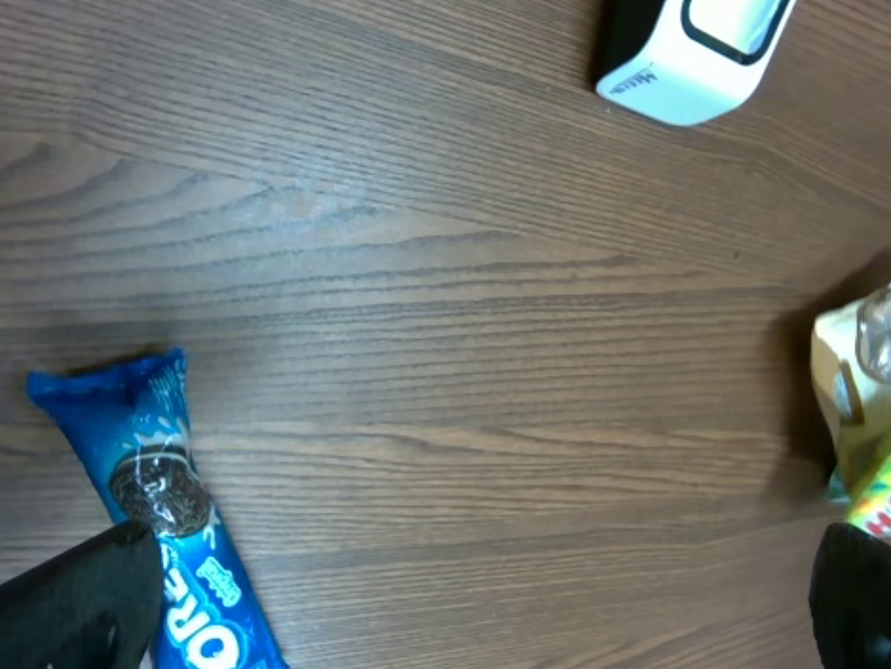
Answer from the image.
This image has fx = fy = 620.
The distance separating the blue Oreo pack from the fingertips is 9 inches.
The planar move that aligns the end effector with the white barcode scanner is 5 inches right and 3 inches up.
The distance between the lens and the white barcode scanner is 13 inches.
